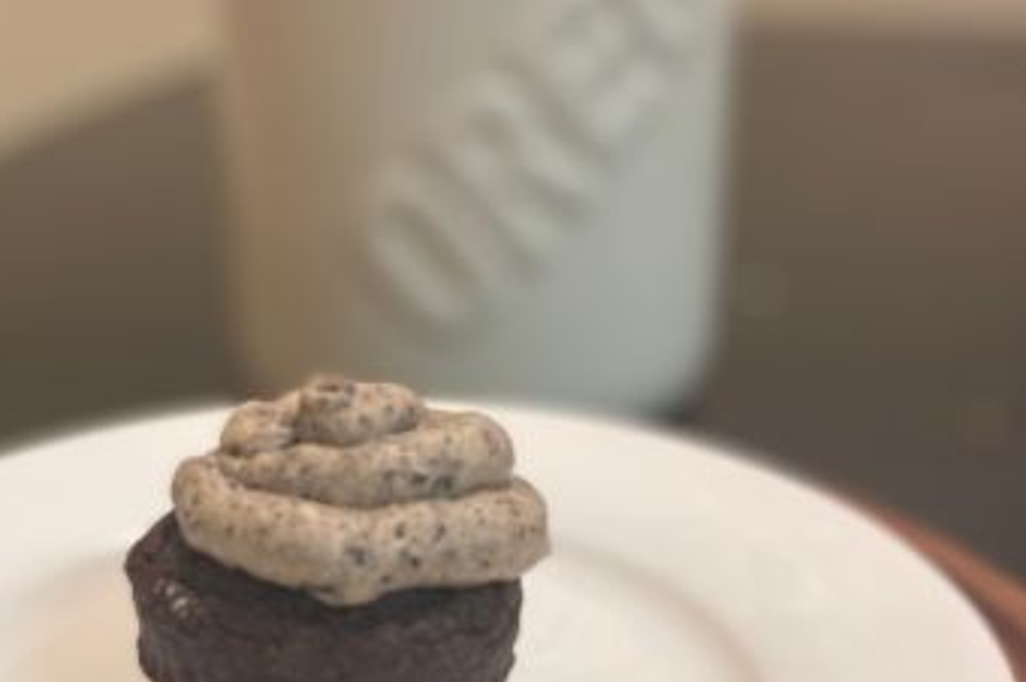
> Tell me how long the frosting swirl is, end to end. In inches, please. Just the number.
2.3
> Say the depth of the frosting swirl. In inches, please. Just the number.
17.8
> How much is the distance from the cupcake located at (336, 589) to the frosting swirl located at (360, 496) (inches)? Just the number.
0.6
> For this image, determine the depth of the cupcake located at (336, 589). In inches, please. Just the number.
17.6
